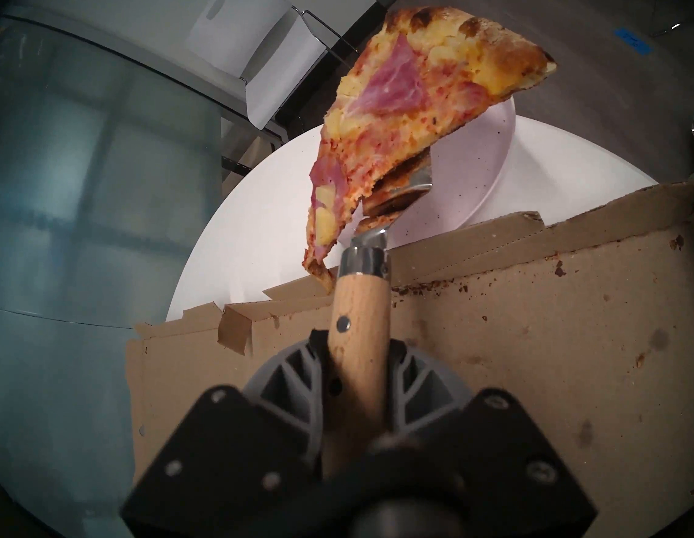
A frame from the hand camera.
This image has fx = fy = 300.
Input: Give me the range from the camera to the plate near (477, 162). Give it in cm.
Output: The depth is 20.0 centimeters.
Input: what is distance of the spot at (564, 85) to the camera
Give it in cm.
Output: Maybe 78.0 centimeters.
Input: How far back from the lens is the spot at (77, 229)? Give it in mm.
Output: Somewhere near 749 millimeters.
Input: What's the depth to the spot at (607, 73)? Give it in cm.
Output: I'd estimate 68.4 centimeters.
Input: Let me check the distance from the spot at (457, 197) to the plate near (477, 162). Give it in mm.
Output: Approximately 28 millimeters.
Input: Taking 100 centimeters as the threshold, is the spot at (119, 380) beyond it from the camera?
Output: No
